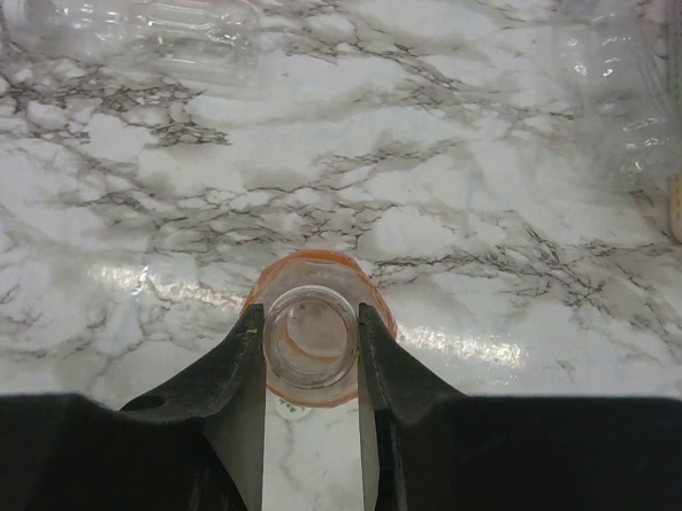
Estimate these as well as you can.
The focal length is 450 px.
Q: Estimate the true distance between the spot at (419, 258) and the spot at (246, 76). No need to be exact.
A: 22 cm
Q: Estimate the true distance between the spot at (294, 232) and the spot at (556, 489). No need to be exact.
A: 34 cm
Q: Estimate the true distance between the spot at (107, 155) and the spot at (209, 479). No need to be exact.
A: 39 cm
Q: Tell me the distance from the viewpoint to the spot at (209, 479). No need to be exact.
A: 6 cm
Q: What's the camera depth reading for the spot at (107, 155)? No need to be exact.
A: 38 cm
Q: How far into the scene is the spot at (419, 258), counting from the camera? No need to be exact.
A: 36 cm
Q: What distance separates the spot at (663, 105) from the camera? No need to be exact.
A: 39 cm
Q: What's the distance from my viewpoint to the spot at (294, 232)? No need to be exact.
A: 37 cm
